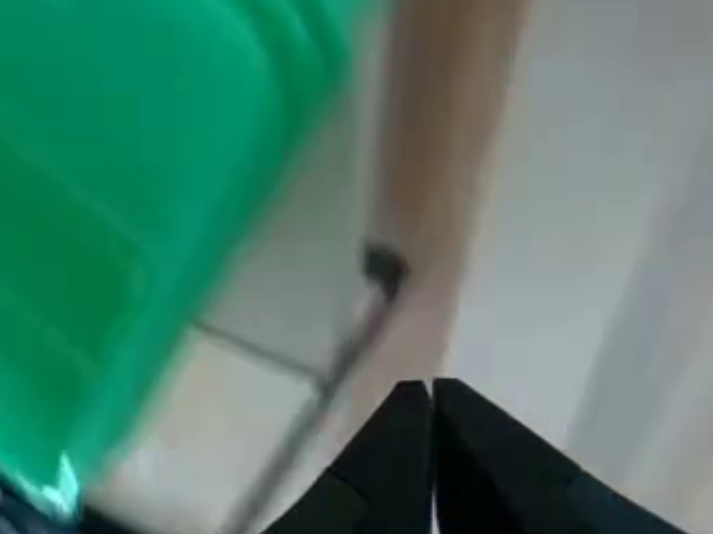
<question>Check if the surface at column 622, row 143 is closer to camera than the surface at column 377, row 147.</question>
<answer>Yes</answer>
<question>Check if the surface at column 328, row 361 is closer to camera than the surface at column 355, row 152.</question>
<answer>No</answer>
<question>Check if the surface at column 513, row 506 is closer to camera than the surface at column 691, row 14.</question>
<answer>Yes</answer>
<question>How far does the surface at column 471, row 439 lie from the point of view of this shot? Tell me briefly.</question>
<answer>The depth of the surface at column 471, row 439 is 0.082m.</answer>
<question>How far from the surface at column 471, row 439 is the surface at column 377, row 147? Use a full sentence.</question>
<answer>The 3D distance between the surface at column 377, row 147 and the surface at column 471, row 439 comes to 0.134m.</answer>
